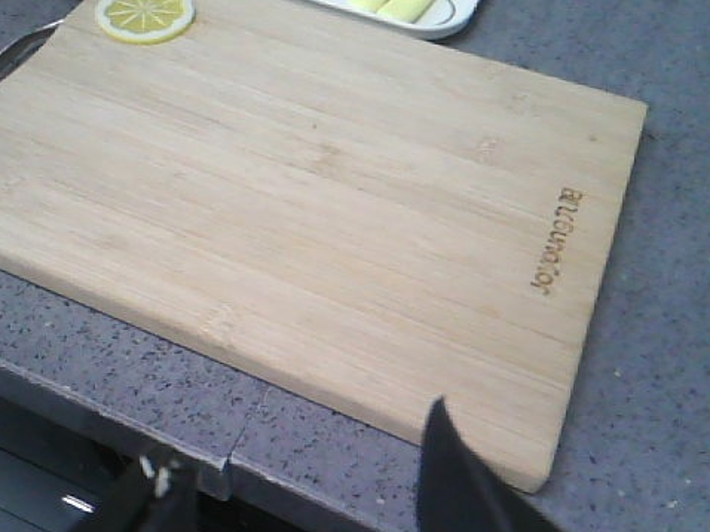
### Quick check: width of the cutting board in centimeters? Digits only.
31.6

### I want to know how far the cutting board is from the camera. [centimeters] Digits only.
34.8

